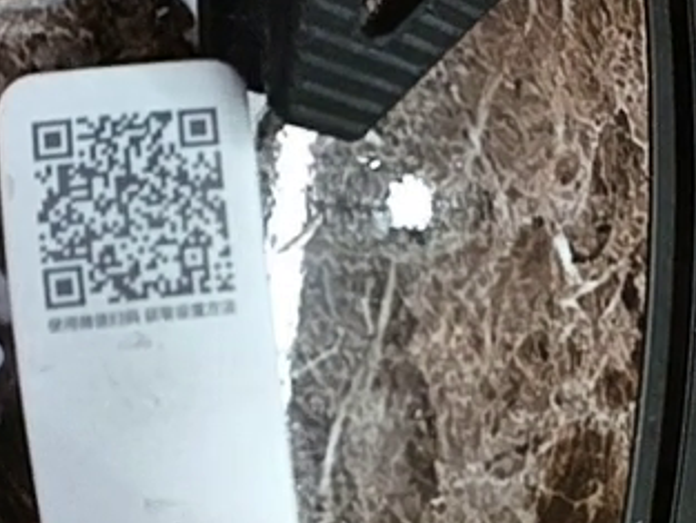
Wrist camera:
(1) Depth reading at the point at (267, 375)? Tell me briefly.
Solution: Roughly 10.4 cm from the viewpoint.
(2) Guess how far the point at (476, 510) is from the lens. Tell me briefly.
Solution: Estimated at 14.4 cm.
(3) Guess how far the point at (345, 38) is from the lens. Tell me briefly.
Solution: I'd say 9.3 cm.
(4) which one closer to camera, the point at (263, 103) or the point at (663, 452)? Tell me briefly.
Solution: The point at (263, 103).
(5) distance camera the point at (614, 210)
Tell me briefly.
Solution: I'd say 16.6 cm.
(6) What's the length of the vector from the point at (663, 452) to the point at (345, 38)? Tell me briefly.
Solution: About 13.0 cm, straight-line.
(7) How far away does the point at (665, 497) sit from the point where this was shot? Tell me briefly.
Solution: The depth is 16.8 cm.
